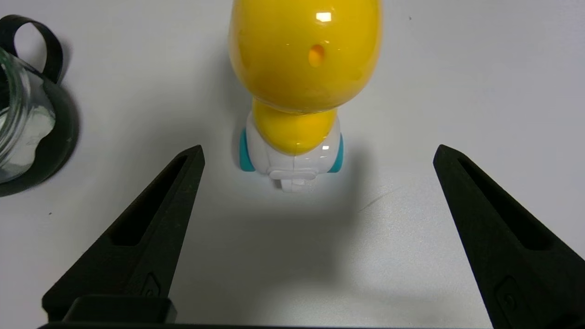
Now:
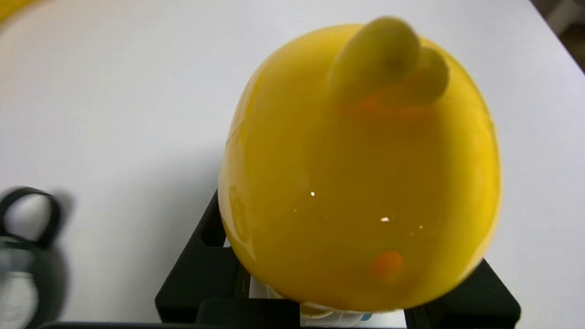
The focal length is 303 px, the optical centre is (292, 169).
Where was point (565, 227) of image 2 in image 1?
[522, 68]
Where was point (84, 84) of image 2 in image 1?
out of view
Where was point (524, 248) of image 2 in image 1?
[482, 85]
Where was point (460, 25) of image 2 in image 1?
out of view
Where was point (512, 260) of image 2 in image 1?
[469, 95]
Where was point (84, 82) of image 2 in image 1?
out of view
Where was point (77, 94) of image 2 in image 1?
out of view
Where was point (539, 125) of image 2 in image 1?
out of view
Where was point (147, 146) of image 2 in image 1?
out of view
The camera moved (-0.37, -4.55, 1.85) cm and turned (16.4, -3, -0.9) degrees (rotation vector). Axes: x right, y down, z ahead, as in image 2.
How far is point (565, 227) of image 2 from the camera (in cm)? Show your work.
In image 1: (522, 68)
Lens distortion: small
Without the rotation = (522, 68) rotated by (-16.4, 3, 0.9) degrees = (536, 160)
Shift in y = 160 - 227 = -67 px
Pixels from centre = 160 - 169 = -9 px
Depth = (focal length * move down - pixels from centre * move ahead) / shift = (303 * (-4.55) - (-9) * 1.85) / (-67) = (-1378.65 - (-16.65)) / (-67) = -1362 / (-67) = 20.3 cm
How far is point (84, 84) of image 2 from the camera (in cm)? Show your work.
In image 1: out of view, so can't triangulate
Depth by eye: about 24.5 cm
